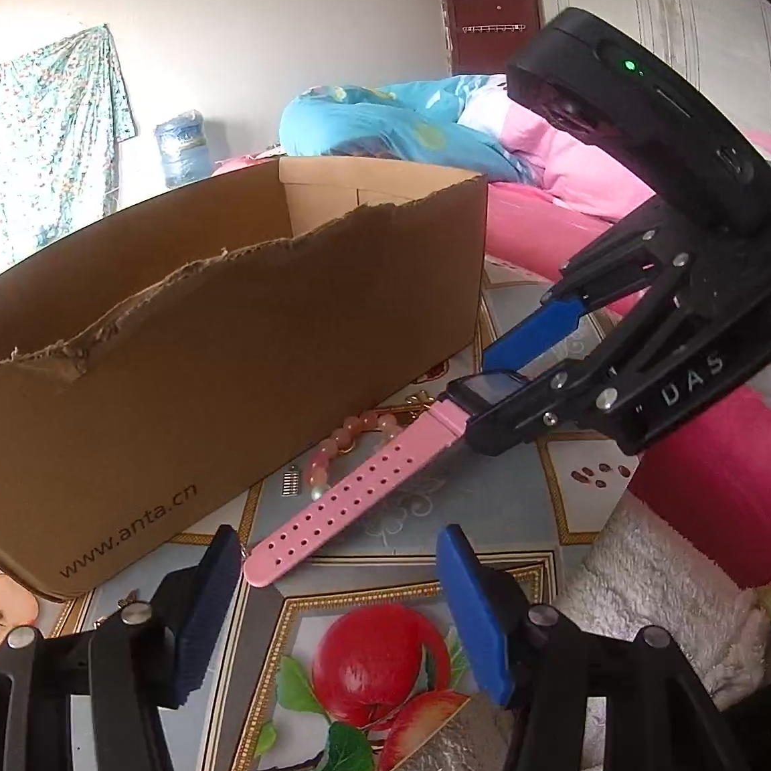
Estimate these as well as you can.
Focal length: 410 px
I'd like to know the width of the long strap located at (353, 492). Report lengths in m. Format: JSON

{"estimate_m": 0.017}

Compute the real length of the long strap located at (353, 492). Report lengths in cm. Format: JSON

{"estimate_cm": 11.7}

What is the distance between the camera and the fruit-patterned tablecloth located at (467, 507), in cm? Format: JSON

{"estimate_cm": 17.7}

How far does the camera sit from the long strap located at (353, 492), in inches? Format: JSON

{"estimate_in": 6.4}

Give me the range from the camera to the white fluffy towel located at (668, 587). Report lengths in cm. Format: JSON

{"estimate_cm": 13.2}

